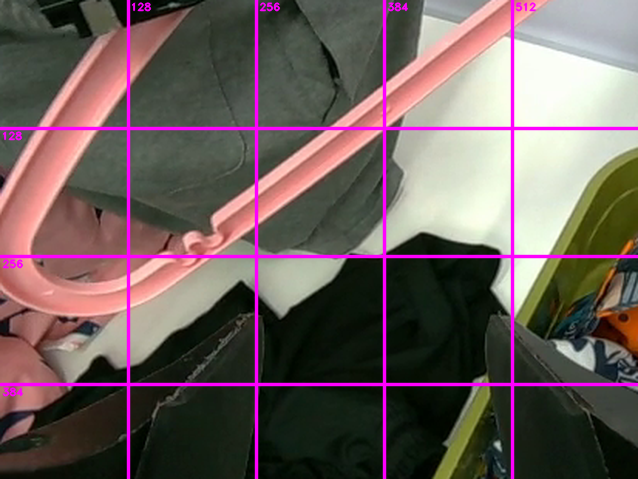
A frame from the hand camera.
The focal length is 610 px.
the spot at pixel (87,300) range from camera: 26.1 cm
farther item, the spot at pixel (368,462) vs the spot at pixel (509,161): the spot at pixel (509,161)
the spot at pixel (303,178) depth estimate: 26.3 cm
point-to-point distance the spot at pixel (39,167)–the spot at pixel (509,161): 52.4 cm
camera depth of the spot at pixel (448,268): 56.0 cm
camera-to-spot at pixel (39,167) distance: 21.3 cm
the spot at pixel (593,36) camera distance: 69.4 cm
